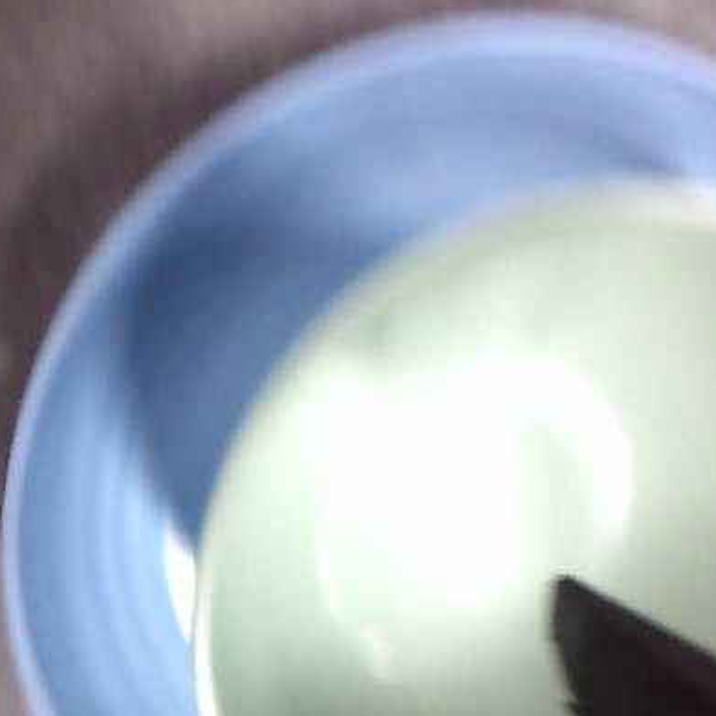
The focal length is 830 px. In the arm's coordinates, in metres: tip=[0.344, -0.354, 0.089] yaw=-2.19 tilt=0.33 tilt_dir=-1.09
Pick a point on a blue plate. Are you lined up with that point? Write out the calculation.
Blue plate: at (422, 123)
Going straight down, the gripper lands at: (244, 570)
Error right in the image ~ 0.040 m
Error up in the image ~ 0.083 m
Image right, in the arm's axes = (cos(yaw), sin(yaw)) = (cos(-2.19), sin(-2.19)) = (-0.580, -0.814)
Image up, in the arm's axes = (-sin(yaw), cos(yaw)) = (0.814, -0.580)
Move = error right * image right + error up * image up = 0.040 * (-0.580, -0.814) + 0.083 * (0.814, -0.580) = (0.044, -0.081) m
Target = tip + move = (0.344, -0.354) + (0.044, -0.081) = (0.388, -0.435) m
Length of the move = sqrt(0.044**2 + (-0.081)**2) = 0.092 m
Lined up (within 0.02 m)? 0.092 >= 0.02, so no
